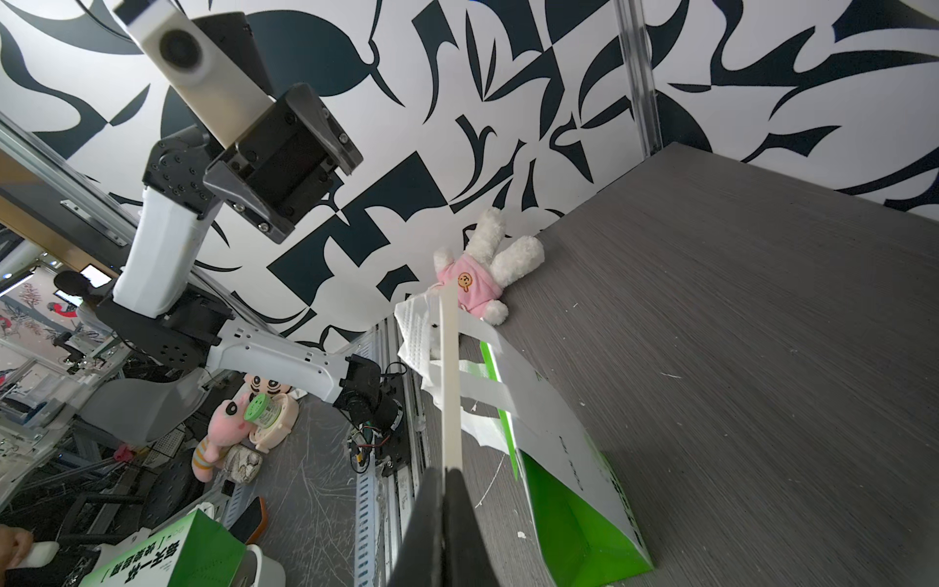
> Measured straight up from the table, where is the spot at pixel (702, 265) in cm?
Its height is 0.0cm.
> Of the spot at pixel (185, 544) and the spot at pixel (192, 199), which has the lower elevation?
It's the spot at pixel (185, 544).
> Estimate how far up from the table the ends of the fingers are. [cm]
The drop is 36.7cm.
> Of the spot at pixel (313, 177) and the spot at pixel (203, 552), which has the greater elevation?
It's the spot at pixel (313, 177).
